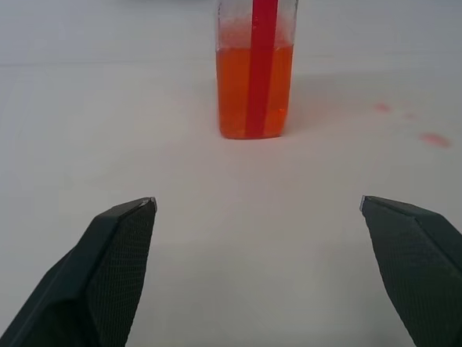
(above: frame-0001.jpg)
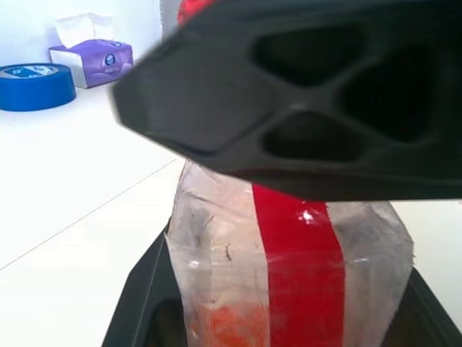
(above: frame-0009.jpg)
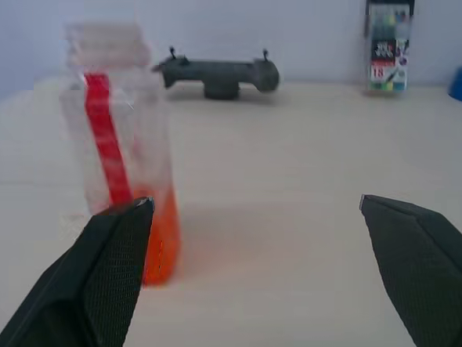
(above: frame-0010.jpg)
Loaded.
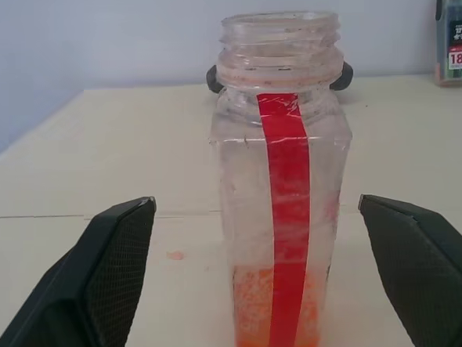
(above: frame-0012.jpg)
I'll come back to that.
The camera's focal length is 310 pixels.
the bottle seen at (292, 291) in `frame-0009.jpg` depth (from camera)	58 millimetres
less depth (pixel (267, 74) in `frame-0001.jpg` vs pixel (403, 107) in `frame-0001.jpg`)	Pixel (267, 74) in `frame-0001.jpg`
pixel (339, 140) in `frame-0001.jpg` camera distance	188 millimetres
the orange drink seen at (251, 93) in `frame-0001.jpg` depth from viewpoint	174 millimetres
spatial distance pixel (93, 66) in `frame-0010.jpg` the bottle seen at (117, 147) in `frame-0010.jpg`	39 millimetres
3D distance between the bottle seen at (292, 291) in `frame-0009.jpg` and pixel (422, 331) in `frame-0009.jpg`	26 millimetres
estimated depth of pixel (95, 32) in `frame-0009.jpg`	593 millimetres
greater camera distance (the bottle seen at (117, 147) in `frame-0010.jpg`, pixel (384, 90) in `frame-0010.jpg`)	Pixel (384, 90) in `frame-0010.jpg`
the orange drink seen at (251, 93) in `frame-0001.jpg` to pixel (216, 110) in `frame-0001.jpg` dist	51 millimetres
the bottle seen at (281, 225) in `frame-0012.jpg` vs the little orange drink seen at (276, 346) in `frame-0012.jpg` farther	The little orange drink
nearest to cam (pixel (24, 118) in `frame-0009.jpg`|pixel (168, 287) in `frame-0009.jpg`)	Pixel (168, 287) in `frame-0009.jpg`
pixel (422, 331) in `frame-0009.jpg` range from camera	58 millimetres
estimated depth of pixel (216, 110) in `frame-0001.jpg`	219 millimetres
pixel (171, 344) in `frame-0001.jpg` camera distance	82 millimetres
